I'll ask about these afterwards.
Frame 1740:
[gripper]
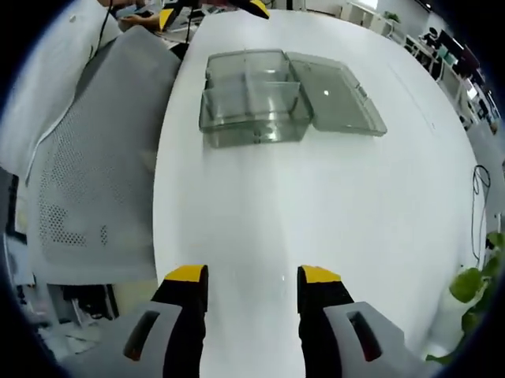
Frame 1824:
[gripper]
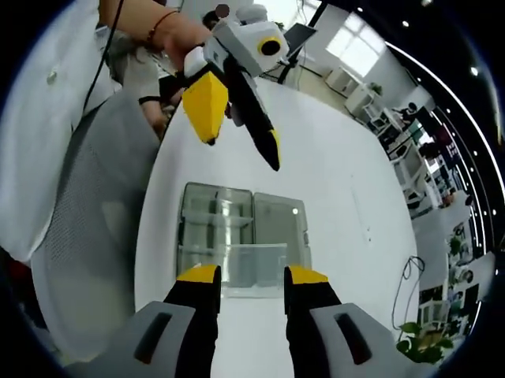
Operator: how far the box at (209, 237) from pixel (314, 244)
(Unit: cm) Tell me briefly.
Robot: Best guess: 22.5 cm.
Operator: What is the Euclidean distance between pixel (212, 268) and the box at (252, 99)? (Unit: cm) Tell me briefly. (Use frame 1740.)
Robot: Estimated: 19.8 cm.
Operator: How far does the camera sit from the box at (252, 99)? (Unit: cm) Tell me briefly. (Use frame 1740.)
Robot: 17.8 cm, roughly.
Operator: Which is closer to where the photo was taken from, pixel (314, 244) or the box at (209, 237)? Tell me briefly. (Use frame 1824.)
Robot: The box at (209, 237).
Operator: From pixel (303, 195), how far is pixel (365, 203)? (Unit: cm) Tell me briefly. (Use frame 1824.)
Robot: Around 28.7 cm, point to point.
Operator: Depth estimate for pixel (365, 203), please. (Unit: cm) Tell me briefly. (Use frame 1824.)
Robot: Around 48.5 cm.
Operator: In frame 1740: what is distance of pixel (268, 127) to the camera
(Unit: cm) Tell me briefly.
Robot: Close to 15.4 cm.
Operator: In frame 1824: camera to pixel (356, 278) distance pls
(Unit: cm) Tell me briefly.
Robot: That's 33.6 cm.
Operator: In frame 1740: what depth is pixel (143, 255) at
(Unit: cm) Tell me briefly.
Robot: Its depth is about 15.9 cm.
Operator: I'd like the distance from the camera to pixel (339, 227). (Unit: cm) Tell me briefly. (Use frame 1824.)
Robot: I'd estimate 39.0 cm.
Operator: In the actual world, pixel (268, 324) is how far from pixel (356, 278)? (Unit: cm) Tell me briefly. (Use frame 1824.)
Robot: approx 26.7 cm
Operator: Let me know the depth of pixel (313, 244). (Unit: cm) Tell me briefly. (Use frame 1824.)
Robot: Estimated at 34.0 cm.
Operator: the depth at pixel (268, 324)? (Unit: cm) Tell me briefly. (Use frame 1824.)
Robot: It's about 23.2 cm away.
